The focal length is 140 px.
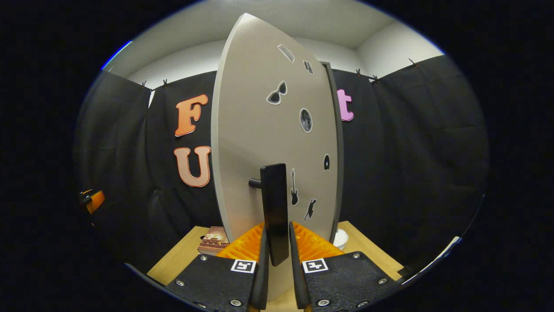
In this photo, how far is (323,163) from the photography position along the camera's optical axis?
1.031ft

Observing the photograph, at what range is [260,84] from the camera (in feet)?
0.542

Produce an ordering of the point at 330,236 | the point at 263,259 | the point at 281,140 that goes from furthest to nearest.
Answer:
the point at 330,236, the point at 281,140, the point at 263,259

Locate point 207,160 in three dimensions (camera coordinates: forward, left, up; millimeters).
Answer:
(822, 452, -34)

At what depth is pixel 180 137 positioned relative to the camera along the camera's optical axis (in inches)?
32.24

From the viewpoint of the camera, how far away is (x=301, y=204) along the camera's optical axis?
0.230 m

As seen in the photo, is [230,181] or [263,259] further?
[230,181]

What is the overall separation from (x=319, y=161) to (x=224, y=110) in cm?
23.2

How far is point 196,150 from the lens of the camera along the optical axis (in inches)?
32.30

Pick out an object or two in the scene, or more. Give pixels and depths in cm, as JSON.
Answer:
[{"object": "door", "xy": [260, 129], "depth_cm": 16.5}, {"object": "book", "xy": [213, 240], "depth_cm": 51.5}]

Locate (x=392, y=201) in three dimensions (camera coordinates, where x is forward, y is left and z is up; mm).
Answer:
(785, -939, -413)

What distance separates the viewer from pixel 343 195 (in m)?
0.930

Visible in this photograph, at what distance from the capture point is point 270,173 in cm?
12.8

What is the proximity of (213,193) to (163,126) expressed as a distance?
0.713m

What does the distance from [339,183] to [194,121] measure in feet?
3.154

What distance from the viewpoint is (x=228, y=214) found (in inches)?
4.81

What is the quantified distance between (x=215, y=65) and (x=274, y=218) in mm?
1297

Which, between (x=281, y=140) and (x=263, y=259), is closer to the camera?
(x=263, y=259)
